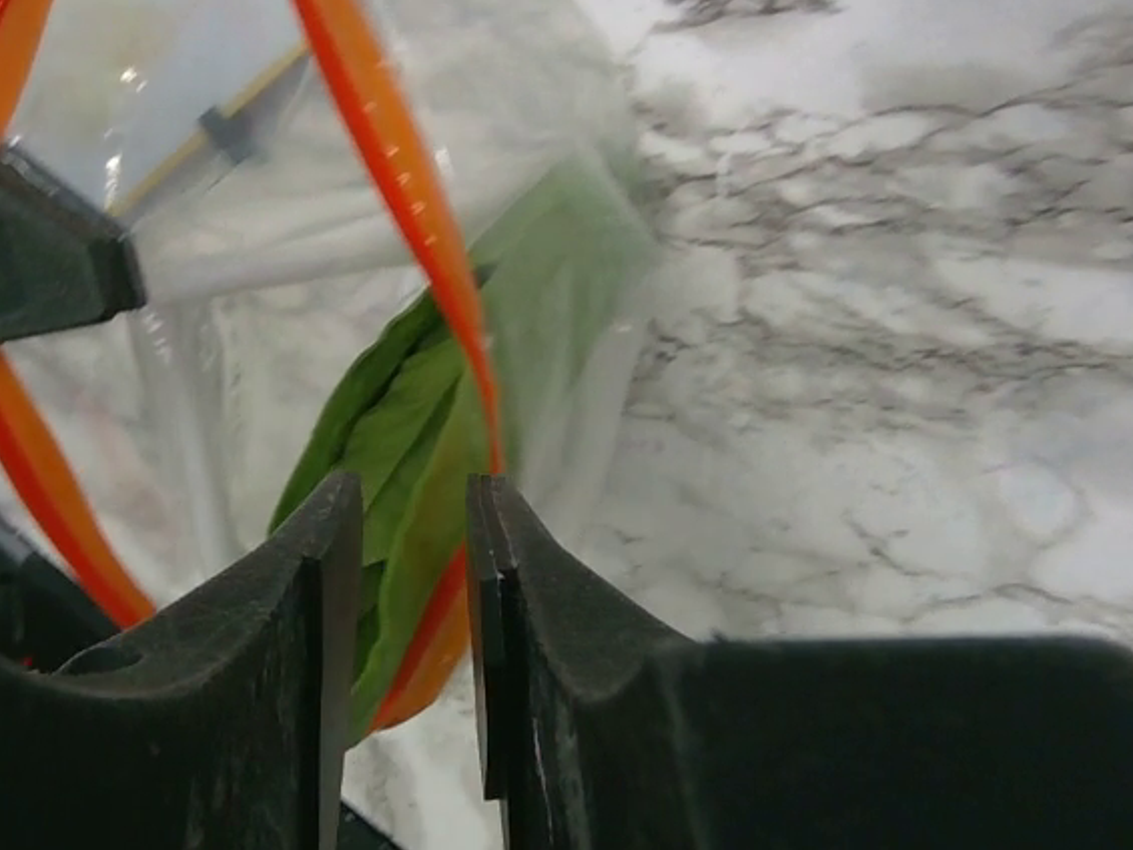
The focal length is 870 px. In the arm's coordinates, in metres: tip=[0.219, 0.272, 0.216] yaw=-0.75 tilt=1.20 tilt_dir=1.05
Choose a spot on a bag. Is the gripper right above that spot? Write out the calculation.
Bag: pixel (191, 71)
Spot straight below the gripper: (708, 553)
Offset right in the picture ≈ -0.224 m
Offset up in the picture ≈ 0.246 m
Picture right, in the arm's axes = (cos(yaw), sin(yaw)) = (cos(-0.75), sin(-0.75)) = (0.732, -0.682)
Picture up, in the arm's axes = (-sin(yaw), cos(yaw)) = (0.682, 0.732)
Move = offset right × picture right + offset up × picture up = -0.224 × (0.732, -0.682) + 0.246 × (0.682, 0.732) = (0.004, 0.333) m
Target = tip + move = (0.219, 0.272) + (0.004, 0.333) = (0.223, 0.605) m
Length of the move = √(0.004² + 0.333²) = 0.333 m
Lined up (within 0.02 m)? 0.333 ≥ 0.02, so no
